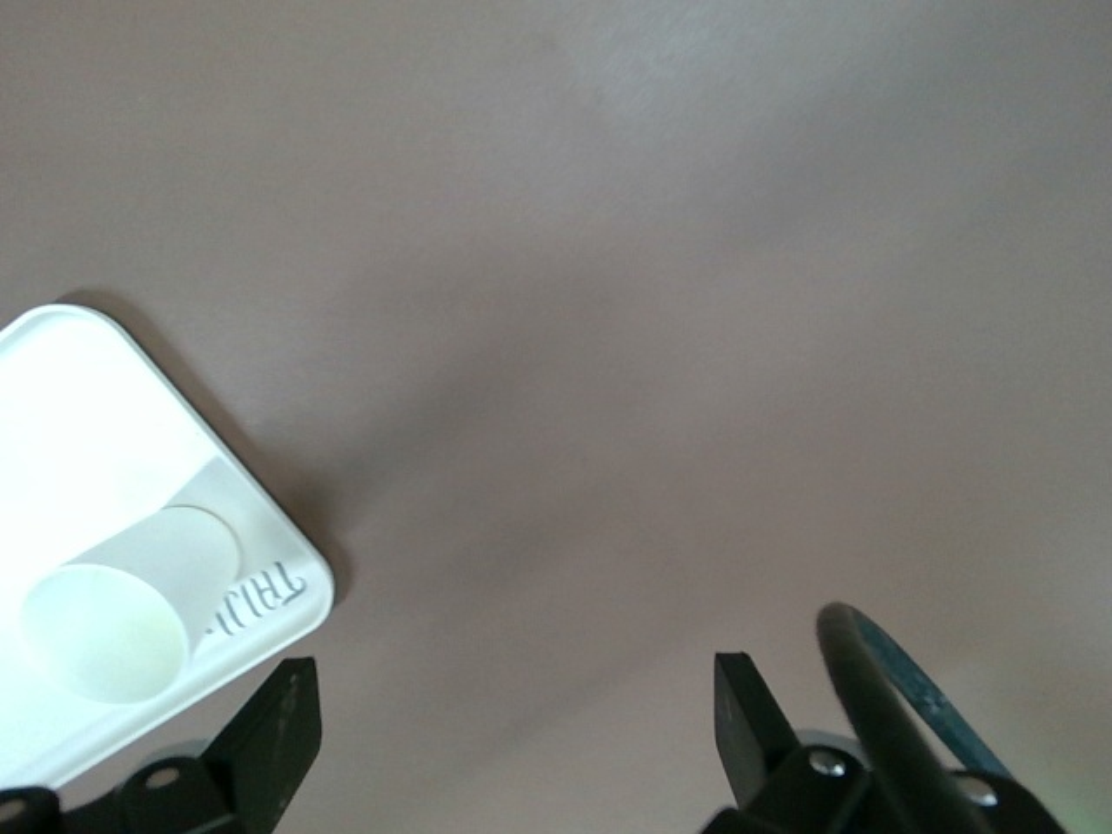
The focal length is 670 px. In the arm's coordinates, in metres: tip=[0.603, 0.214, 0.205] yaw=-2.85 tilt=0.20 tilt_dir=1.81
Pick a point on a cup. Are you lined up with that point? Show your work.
Cup: pixel (113, 624)
Where the gripper would land: (539, 411)
Offset right in the picture ≈ -0.194 m
Offset up in the picture ≈ -0.075 m
Picture right, in the arm's axes = (cos(yaw), sin(yaw)) = (cos(-2.85), sin(-2.85)) = (-0.958, -0.287)
Picture up, in the arm's axes = (-sin(yaw), cos(yaw)) = (0.287, -0.958)
Move = offset right × picture right + offset up × picture up = -0.194 × (-0.958, -0.287) + (-0.075) × (0.287, -0.958) = (0.164, 0.128) m
Goal = tip + move = (0.603, 0.214) + (0.164, 0.128) = (0.767, 0.342) m
Distance to move = √(0.164² + 0.128²) = 0.208 m
Lined up (within 0.02 m)? 0.208 ≥ 0.02, so no
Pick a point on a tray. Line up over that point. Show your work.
Tray: pixel (101, 443)
Where the gripper would land: (539, 411)
Offset right in the picture ≈ -0.237 m
Offset up in the picture ≈ -0.014 m
Picture right, in the arm's axes = (cos(yaw), sin(yaw)) = (cos(-2.85), sin(-2.85)) = (-0.958, -0.287)
Picture up, in the arm's axes = (-sin(yaw), cos(yaw)) = (0.287, -0.958)
Move = offset right × picture right + offset up × picture up = -0.237 × (-0.958, -0.287) + (-0.014) × (0.287, -0.958) = (0.223, 0.081) m
Goal = tip + move = (0.603, 0.214) + (0.223, 0.081) = (0.826, 0.295) m
Distance to move = √(0.223² + 0.081²) = 0.237 m
Already lined up (within 0.02 m)? 0.237 ≥ 0.02, so no
